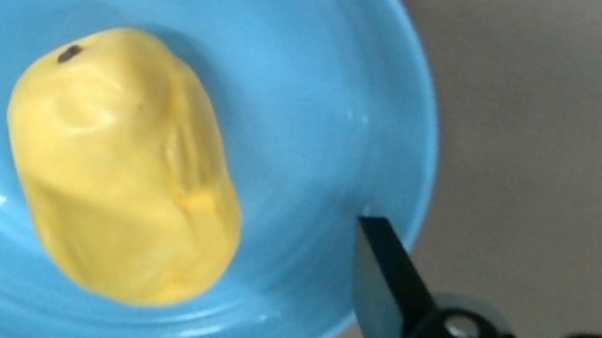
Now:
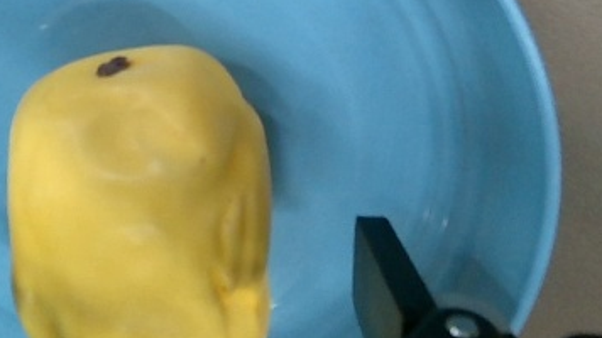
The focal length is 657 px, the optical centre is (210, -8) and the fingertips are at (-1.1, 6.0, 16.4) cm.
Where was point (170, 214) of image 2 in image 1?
[125, 149]
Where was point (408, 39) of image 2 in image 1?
out of view
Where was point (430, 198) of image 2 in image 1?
[351, 102]
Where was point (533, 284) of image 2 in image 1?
[430, 161]
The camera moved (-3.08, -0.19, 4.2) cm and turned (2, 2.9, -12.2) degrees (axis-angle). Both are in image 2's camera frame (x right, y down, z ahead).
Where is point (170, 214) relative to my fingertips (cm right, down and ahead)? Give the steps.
Same point in image 1: (125, 149)
Lens distortion: small
Without the rotation = (125, 149) rotated by (-2, -2.9, 12.2) degrees = (56, 149)
Parallax in x = 56 - 170 = -114 px
Pixels from centre = 56 - 210 = -154 px
Depth = (focal length * move right - pixels from centre * move ahead) / parallax = (657 * (-3.08) - (-154) * 4.2) / (-114) = (-2023.56 - (-646.8)) / (-114) = -1376.76 / (-114) = 12.1 cm
Right of the camera = (x - centre x) * depth / focal length = (170 - 210) * 12.1 / 657 = -0.7 cm
Down from the camera = (y - centre y) * depth / focal length = (214 - (-8)) * 12.1 / 657 = 4.1 cm
Offset = (right, down, depth) - fingertips = (-0.7, 4.1, 12.1) - (-1.1, 6.0, 16.4) = (0.4, -1.9, -4.3) cm
Would closing now pinch that exact spot? no
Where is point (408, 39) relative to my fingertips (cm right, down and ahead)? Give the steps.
Same point in image 1: out of view, so can't triangulate
Depth by eye ~ 15.4 cm
Right of the camera = (x - centre x) * depth / focal length = (408 - 210) * 15.4 / 657 = 4.6 cm
Down from the camera = (y - centre y) * depth / focal length = (39 - (-8)) * 15.4 / 657 = 1.1 cm
Offset = (right, down, depth) - fingertips = (4.6, 1.1, 15.4) - (-1.1, 6.0, 16.4) = (5.7, -4.9, -1.0) cm
Would closing now pinch that exact spot? no
